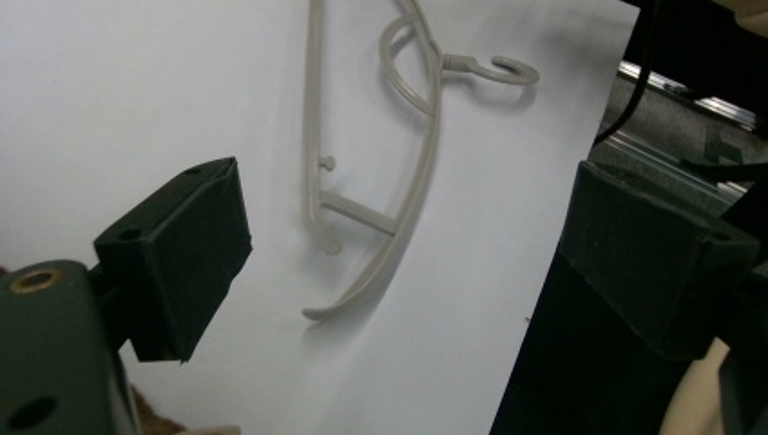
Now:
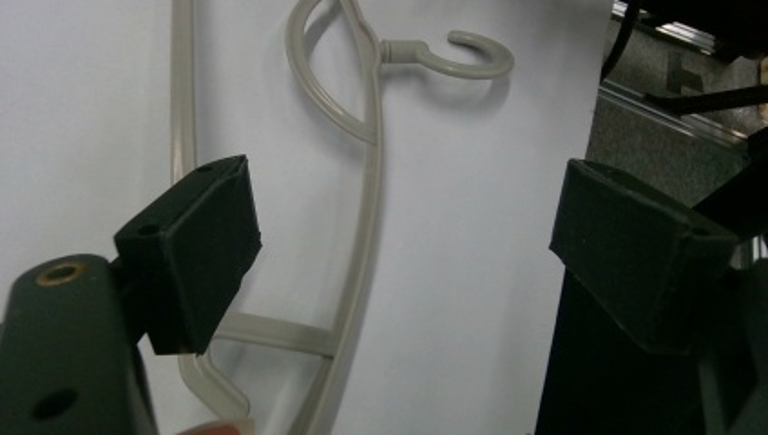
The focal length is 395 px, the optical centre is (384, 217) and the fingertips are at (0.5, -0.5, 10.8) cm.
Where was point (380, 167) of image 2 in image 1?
[436, 133]
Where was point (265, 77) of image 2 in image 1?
[361, 69]
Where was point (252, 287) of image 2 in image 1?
[345, 188]
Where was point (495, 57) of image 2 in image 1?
[524, 73]
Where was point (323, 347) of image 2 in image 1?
[389, 227]
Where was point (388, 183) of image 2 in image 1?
[440, 145]
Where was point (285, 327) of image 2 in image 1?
[366, 210]
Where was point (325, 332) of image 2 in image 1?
[391, 219]
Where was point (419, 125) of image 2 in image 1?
[465, 113]
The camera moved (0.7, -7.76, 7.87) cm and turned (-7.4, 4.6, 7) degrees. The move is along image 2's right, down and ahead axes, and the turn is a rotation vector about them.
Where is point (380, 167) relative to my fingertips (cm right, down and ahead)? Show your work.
Match in image 1: (436, 133)
Lens distortion: small
Without the rotation = (436, 133) rotated by (7.4, -4.6, -7) degrees = (391, 75)
Shift in y = 75 - 167 = -92 px
Pixels from centre = 75 - 217 = -142 px
Depth = (focal length * move down - pixels from centre * move ahead) / shift = (395 * (-7.76) - (-142) * 7.87) / (-92) = (-3065.2 - (-1117.54)) / (-92) = -1947.66 / (-92) = 21.2 cm
Right of the camera = (x - centre x) * depth / focal length = (380 - 384) * 21.2 / 395 = -0.2 cm
Down from the camera = (y - centre y) * depth / focal length = (167 - 217) * 21.2 / 395 = -2.7 cm
From the fingertips = (right, down, depth) - fingertips = (-0.2, -2.7, 21.2) - (0.5, -0.5, 10.8) = (-0.7, -2.2, 10.4) cm
Between the fingers? no
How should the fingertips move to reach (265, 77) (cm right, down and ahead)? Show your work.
Match in image 1: (361, 69)
Lens distortion: small
Without the rotation = (361, 69) rotated by (7.4, -4.6, -7) degrees = (304, 12)
Shift in y = 12 - 77 = -65 px
Pixels from centre = 12 - 217 = -205 px
Depth = (focal length * move down - pixels from centre * move ahead) / shift = (395 * (-7.76) - (-205) * 7.87) / (-65) = (-3065.2 - (-1613.35)) / (-65) = -1451.85 / (-65) = 22.3 cm
Right of the camera = (x - centre x) * depth / focal length = (265 - 384) * 22.3 / 395 = -6.7 cm
Down from the camera = (y - centre y) * depth / focal length = (77 - 217) * 22.3 / 395 = -7.9 cm
From the fingertips = (right, down, depth) - fingertips = (-6.7, -7.9, 22.3) - (0.5, -0.5, 10.8) = (-7.2, -7.4, 11.5) cm
Between the fingers? no
